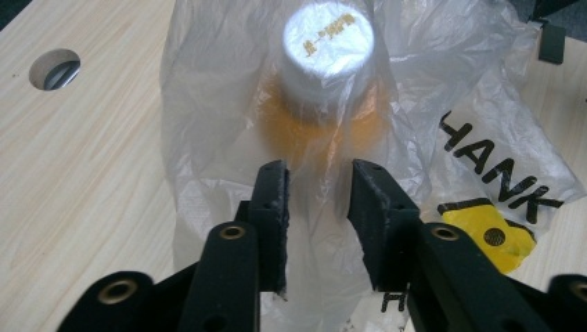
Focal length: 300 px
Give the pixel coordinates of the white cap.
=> (330, 42)
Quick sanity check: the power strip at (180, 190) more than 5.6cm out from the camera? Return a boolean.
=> I can't see the power strip here.
